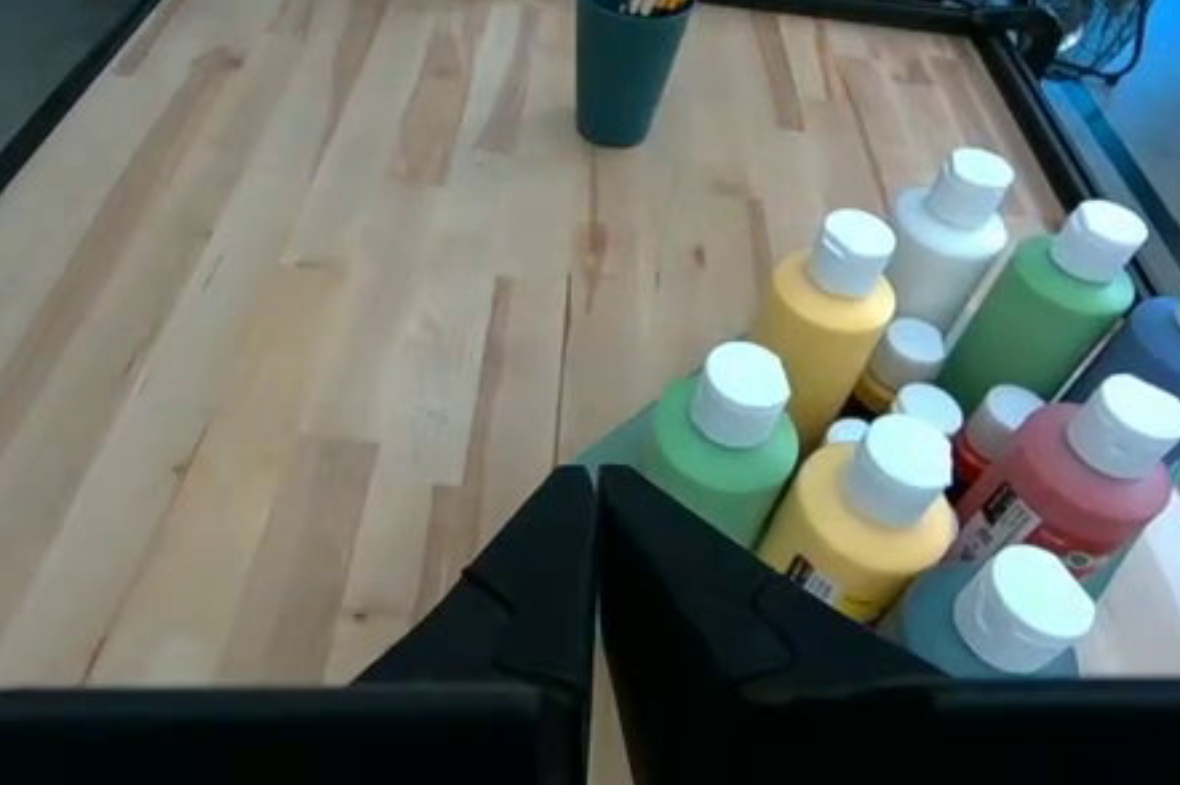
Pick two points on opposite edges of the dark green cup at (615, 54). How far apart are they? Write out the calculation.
True size ≈ 6.6 cm
Edge pixels: (579, 55), (678, 53)
Size in the image = √((678 - 579)² + (55 - 53)²) = 99 px
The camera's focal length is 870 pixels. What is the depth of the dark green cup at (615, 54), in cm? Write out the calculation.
Distance from the camera = focal length · true size / size in the image = 870 · 6.6 / 99 = 58.0 cm
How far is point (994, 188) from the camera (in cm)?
35.8
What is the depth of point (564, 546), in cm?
8.1
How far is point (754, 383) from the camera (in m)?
0.265
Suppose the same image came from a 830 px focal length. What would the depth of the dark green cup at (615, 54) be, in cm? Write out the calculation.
Distance from the camera = focal length · true size / size in the image = 830 · 6.6 / 99 = 55.3 cm
